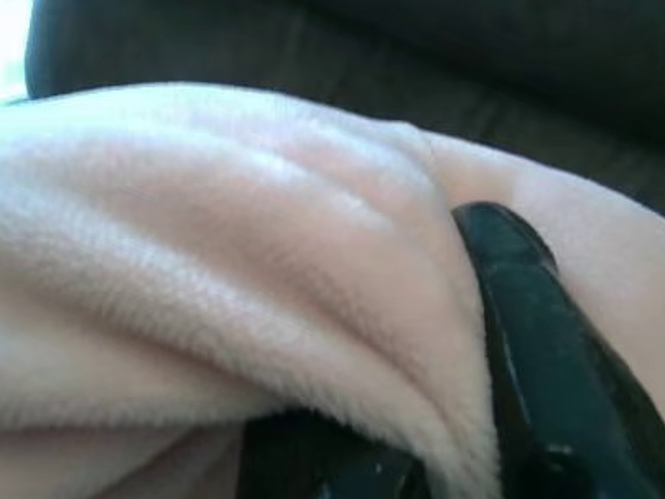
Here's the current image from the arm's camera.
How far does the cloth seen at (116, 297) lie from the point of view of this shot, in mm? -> approximately 56 mm
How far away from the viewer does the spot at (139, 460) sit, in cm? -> approximately 6.2 cm
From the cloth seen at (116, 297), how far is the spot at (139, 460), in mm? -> approximately 17 mm
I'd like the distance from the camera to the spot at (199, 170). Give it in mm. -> approximately 61 mm
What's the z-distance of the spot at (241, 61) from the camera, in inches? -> approximately 18.6 in
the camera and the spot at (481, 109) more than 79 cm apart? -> no
